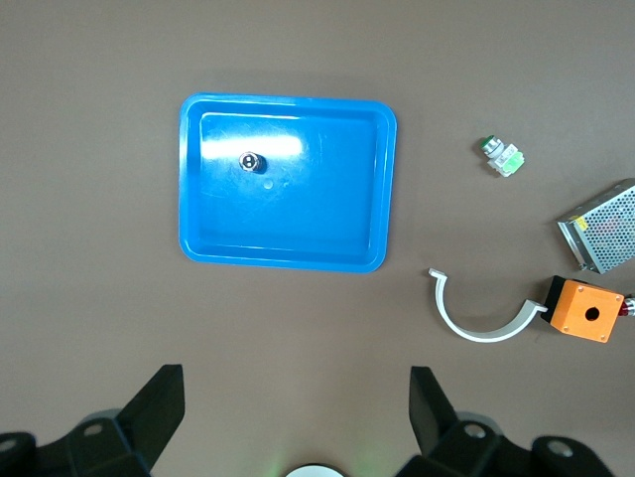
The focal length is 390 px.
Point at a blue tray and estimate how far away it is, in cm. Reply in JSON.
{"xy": [312, 211], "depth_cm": 63.2}
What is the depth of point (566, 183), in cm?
60.9
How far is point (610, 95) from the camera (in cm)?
58.4
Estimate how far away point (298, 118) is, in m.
0.609
